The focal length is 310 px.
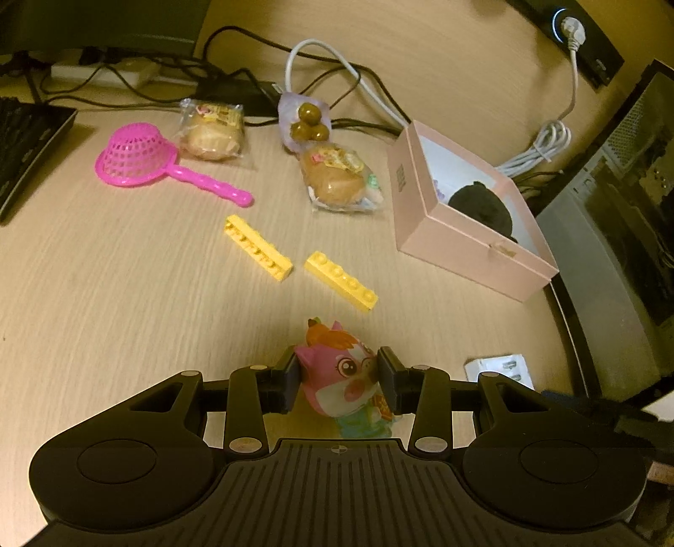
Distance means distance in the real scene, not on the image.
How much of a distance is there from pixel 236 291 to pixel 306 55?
31.6 cm

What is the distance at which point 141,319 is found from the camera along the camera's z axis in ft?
0.545

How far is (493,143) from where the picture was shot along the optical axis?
440mm

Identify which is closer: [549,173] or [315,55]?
[315,55]

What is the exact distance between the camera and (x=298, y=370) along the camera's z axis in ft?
0.431

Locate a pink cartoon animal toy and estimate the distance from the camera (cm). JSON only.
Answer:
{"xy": [346, 375], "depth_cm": 13.3}

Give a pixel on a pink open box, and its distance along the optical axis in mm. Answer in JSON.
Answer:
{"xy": [472, 248], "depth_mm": 295}

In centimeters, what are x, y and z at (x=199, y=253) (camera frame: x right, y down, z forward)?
(-10.0, -1.8, 21.1)

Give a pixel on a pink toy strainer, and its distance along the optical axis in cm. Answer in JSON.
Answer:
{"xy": [135, 156], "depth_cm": 20.7}

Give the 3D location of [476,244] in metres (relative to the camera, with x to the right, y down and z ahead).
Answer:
(0.134, -0.033, 0.291)

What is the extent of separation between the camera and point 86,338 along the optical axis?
0.465 feet

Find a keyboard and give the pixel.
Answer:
(25, 143)

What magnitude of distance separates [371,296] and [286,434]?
119 millimetres

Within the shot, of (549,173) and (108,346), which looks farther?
(549,173)

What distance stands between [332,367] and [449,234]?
0.200 metres

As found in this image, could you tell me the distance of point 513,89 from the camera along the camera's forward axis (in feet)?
1.189

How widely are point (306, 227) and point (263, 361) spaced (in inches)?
5.07

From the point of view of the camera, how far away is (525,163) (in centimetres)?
42.5

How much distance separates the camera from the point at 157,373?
0.154 m

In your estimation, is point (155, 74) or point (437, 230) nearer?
point (437, 230)

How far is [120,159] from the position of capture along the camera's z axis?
20.0cm
